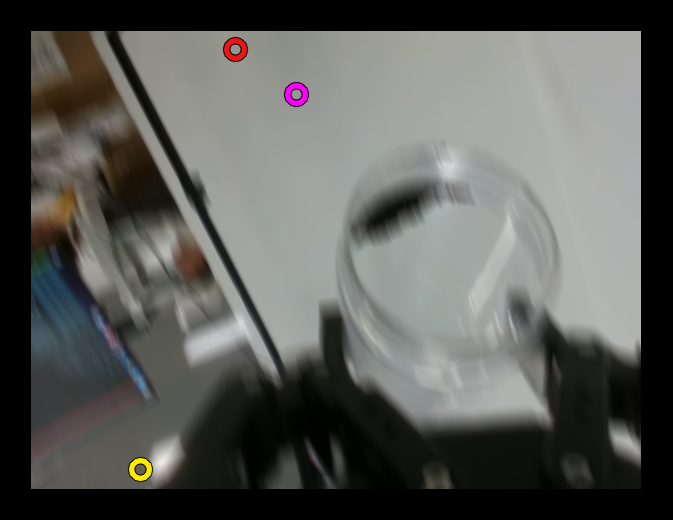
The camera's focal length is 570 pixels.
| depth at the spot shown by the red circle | 1027mm |
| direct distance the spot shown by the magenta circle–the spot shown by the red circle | 130mm |
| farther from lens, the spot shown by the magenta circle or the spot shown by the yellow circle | the spot shown by the yellow circle |
